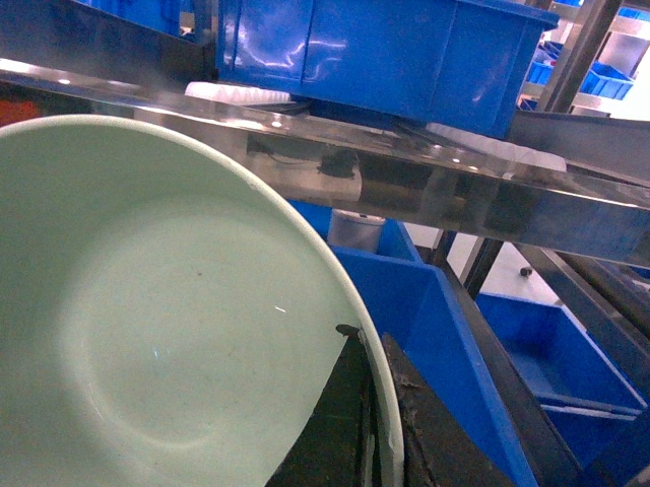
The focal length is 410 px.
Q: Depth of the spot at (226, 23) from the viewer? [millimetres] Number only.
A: 584
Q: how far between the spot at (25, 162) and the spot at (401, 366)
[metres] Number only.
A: 0.088
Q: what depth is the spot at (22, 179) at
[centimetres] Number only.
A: 8.9
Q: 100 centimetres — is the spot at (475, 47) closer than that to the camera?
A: yes
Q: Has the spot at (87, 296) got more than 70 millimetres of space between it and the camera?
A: yes
